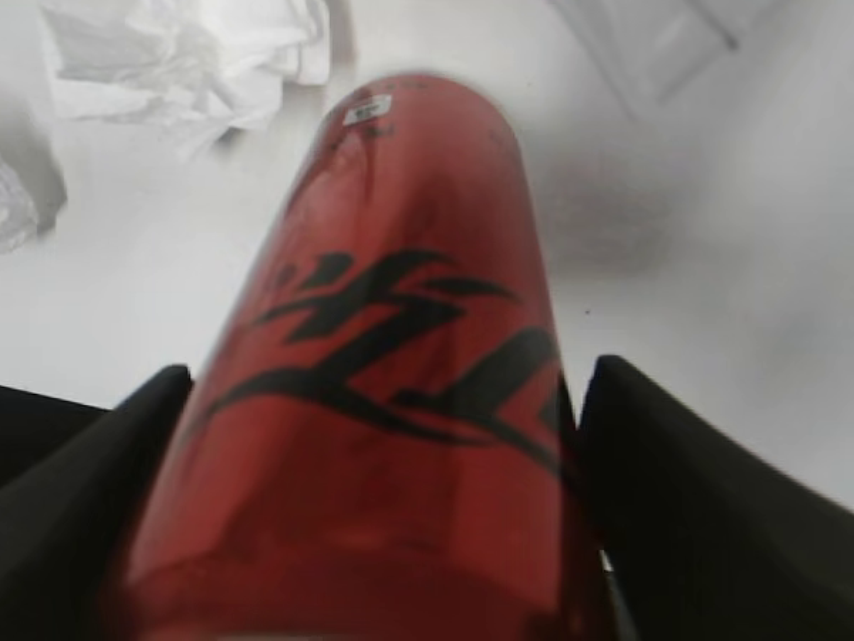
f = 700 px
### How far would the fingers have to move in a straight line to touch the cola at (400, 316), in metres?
0.039

